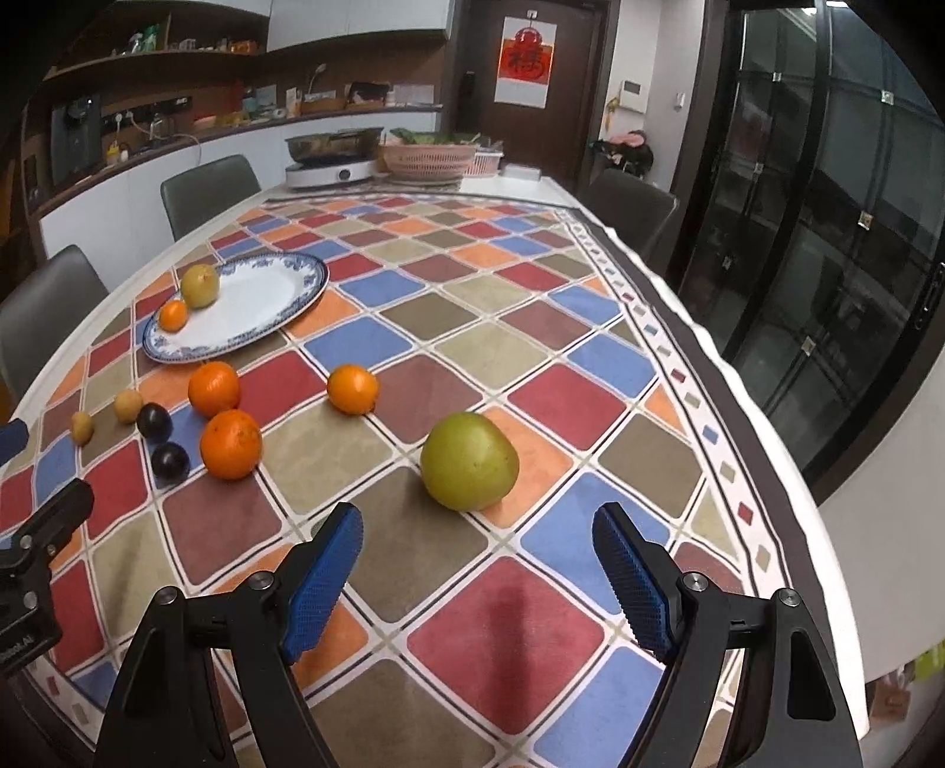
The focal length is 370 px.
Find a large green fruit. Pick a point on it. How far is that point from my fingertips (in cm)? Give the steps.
Where the fingertips would meet: at (481, 507), depth: about 12.9 cm
Large green fruit: at (470, 461), depth: about 15.7 cm
Forward = object depth - fingertip depth = 15.7 - 12.9 = 2.8 cm
Right of the fingertips: about -0.5 cm
Down from the fingertips: about -1.3 cm
Total distance = sqrt(forward^2 + right^2 + down^2) = sqrt(2.8^2 + (-0.5)^2 + (-1.3)^2) = 3.1 cm
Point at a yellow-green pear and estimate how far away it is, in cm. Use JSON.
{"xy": [198, 285], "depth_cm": 27.7}
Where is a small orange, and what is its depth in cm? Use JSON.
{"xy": [172, 315], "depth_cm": 25.6}
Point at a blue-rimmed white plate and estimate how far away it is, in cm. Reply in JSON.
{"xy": [260, 307], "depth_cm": 30.3}
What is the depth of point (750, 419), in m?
0.26
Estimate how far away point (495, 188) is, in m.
0.78
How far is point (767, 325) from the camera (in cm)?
108.5
